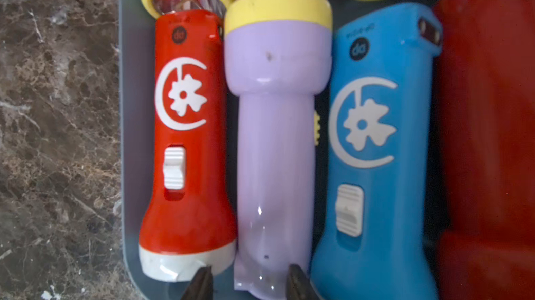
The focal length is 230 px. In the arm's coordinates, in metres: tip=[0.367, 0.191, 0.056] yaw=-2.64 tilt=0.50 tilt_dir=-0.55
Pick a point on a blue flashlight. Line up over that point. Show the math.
Blue flashlight: at (377, 176)
Where the gripper would land: (252, 271)
Offset right in the picture: about 0.047 m
Offset up in the picture: about 0.043 m
Picture right, in the arm's axes = (cos(yaw), sin(yaw)) = (cos(-2.64), sin(-2.64)) = (-0.877, -0.481)
Picture up, in the arm's axes = (-sin(yaw), cos(yaw)) = (0.481, -0.877)
Move = offset right * picture right + offset up * picture up = 0.047 * (-0.877, -0.481) + 0.043 * (0.481, -0.877) = (-0.021, -0.060) m
Target = tip + move = (0.367, 0.191) + (-0.021, -0.060) = (0.346, 0.131) m
Distance to move = sqrt((-0.021)^2 + (-0.060)^2) = 0.064 m
Lined up to begin with (within 0.02 m)? 0.064 >= 0.02, so no
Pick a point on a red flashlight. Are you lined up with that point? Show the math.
Red flashlight: at (185, 144)
Where the gripper would land: (252, 271)
Offset right in the picture: about -0.031 m
Offset up in the picture: about 0.051 m
Picture right, in the arm's axes = (cos(yaw), sin(yaw)) = (cos(-2.64), sin(-2.64)) = (-0.877, -0.481)
Picture up, in the arm's axes = (-sin(yaw), cos(yaw)) = (0.481, -0.877)
Move = offset right * picture right + offset up * picture up = -0.031 * (-0.877, -0.481) + 0.051 * (0.481, -0.877) = (0.052, -0.030) m
Target = tip + move = (0.367, 0.191) + (0.052, -0.030) = (0.419, 0.161) m
Distance to move = sqrt(0.052^2 + (-0.030)^2) = 0.060 m
Lined up (within 0.02 m)? 0.060 >= 0.02, so no
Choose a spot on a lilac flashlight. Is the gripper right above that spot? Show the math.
Lilac flashlight: at (275, 158)
Where the gripper would land: (252, 271)
Offset right in the picture: about 0.010 m
Offset up in the picture: about 0.047 m
Picture right, in the arm's axes = (cos(yaw), sin(yaw)) = (cos(-2.64), sin(-2.64)) = (-0.877, -0.481)
Picture up, in the arm's axes = (-sin(yaw), cos(yaw)) = (0.481, -0.877)
Move = offset right * picture right + offset up * picture up = 0.010 * (-0.877, -0.481) + 0.047 * (0.481, -0.877) = (0.014, -0.046) m
Target = tip + move = (0.367, 0.191) + (0.014, -0.046) = (0.381, 0.145) m
Distance to move = sqrt(0.014^2 + (-0.046)^2) = 0.048 m
Lined up (within 0.02 m)? 0.048 >= 0.02, so no
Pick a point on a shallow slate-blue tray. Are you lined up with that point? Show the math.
Shallow slate-blue tray: at (131, 158)
Where the gripper would land: (252, 271)
Offset right in the picture: about -0.060 m
Offset up in the picture: about 0.045 m
Picture right, in the arm's axes = (cos(yaw), sin(yaw)) = (cos(-2.64), sin(-2.64)) = (-0.877, -0.481)
Picture up, in the arm's axes = (-sin(yaw), cos(yaw)) = (0.481, -0.877)
Move = offset right * picture right + offset up * picture up = -0.060 * (-0.877, -0.481) + 0.045 * (0.481, -0.877) = (0.074, -0.011) m
Target = tip + move = (0.367, 0.191) + (0.074, -0.011) = (0.441, 0.180) m
Distance to move = sqrt(0.074^2 + (-0.011)^2) = 0.075 m
Lined up (within 0.02 m)? 0.075 >= 0.02, so no
